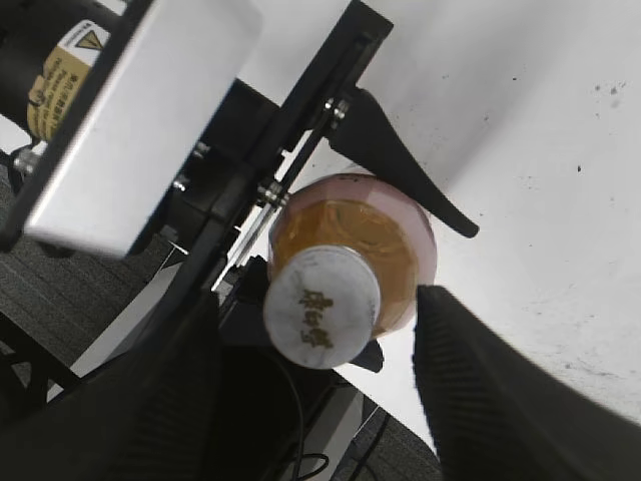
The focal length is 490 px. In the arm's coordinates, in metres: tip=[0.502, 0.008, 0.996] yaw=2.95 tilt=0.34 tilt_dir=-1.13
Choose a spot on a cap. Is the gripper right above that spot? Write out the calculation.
Cap: pixel (321, 308)
Where the gripper would land: (324, 313)
Error right in the picture ≈ 0.000 m
Error up in the picture ≈ 0.002 m
Picture right, in the arm's axes = (cos(yaw), sin(yaw)) = (cos(2.95), sin(2.95)) = (-0.982, 0.190)
Picture up, in the arm's axes = (-sin(yaw), cos(yaw)) = (-0.190, -0.982)
Move = error right * picture right + error up * picture up = 0.000 * (-0.982, 0.190) + 0.002 * (-0.190, -0.982) = (0.000, -0.002) m
Target = tip + move = (0.502, 0.008) + (0.000, -0.002) = (0.502, 0.006) m
Distance to move = sqrt(0.000^2 + (-0.002)^2) = 0.002 m
Lined up (within 0.02 m)? 0.002 < 0.02, so yes
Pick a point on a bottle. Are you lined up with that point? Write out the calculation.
Bottle: pixel (361, 235)
Where the gripper would land: (324, 313)
Error right in the picture ≈ 0.005 m
Error up in the picture ≈ 0.014 m
Picture right, in the arm's axes = (cos(yaw), sin(yaw)) = (cos(2.95), sin(2.95)) = (-0.982, 0.190)
Picture up, in the arm's axes = (-sin(yaw), cos(yaw)) = (-0.190, -0.982)
Move = error right * picture right + error up * picture up = 0.005 * (-0.982, 0.190) + 0.014 * (-0.190, -0.982) = (-0.008, -0.013) m
Target = tip + move = (0.502, 0.008) + (-0.008, -0.013) = (0.494, -0.005) m
Distance to move = sqrt((-0.008)^2 + (-0.013)^2) = 0.015 m
Lined up (within 0.02 m)? 0.015 < 0.02, so yes
